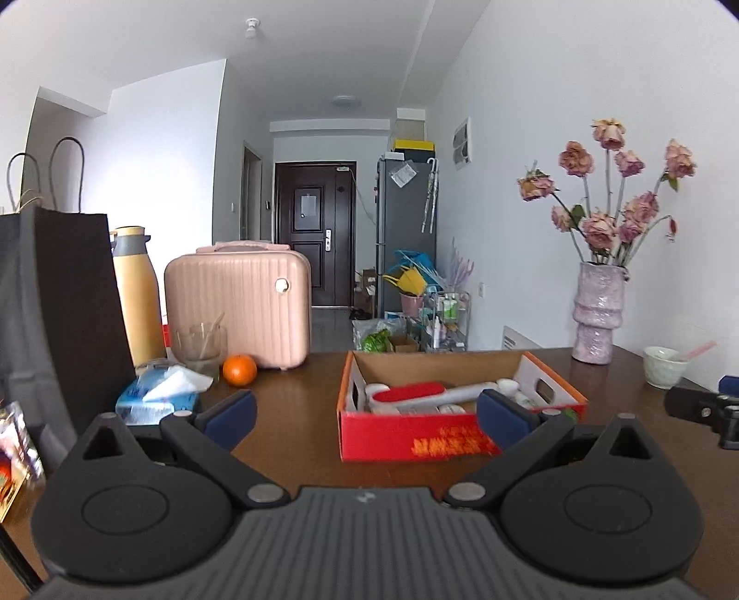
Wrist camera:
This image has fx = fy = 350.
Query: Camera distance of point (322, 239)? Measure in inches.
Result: That's 195.6 in.
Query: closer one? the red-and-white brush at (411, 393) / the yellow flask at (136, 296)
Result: That's the red-and-white brush.
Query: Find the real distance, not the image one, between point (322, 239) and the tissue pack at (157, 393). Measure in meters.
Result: approx 4.712 m
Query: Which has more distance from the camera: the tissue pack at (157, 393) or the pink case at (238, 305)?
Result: The farther one is the pink case.
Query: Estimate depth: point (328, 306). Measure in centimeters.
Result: It's about 512.3 cm away.
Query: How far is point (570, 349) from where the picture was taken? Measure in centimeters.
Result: 83.3 cm from the camera.
